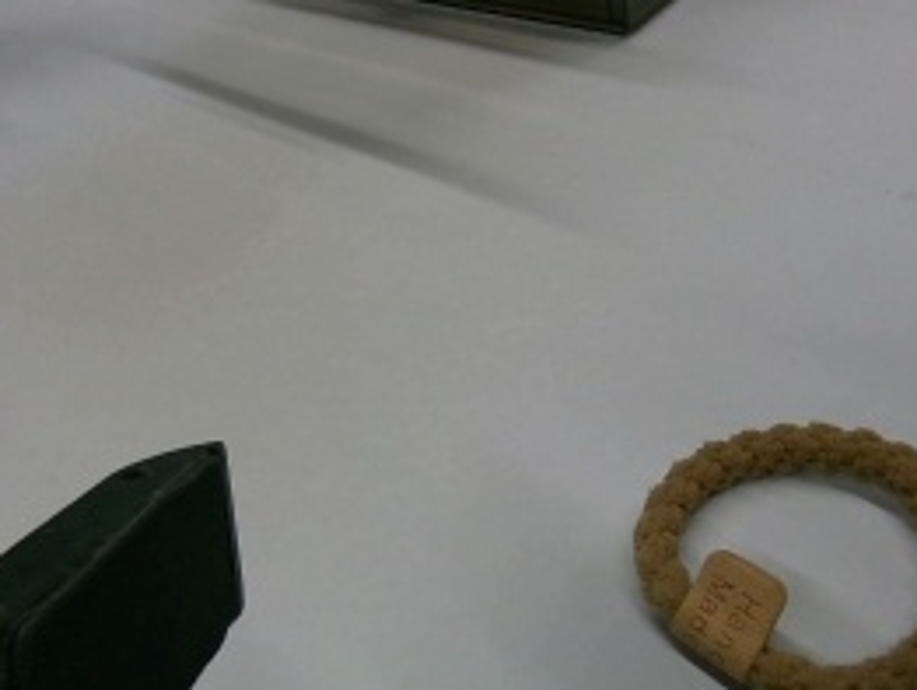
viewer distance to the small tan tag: 123 millimeters
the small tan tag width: 14 millimeters
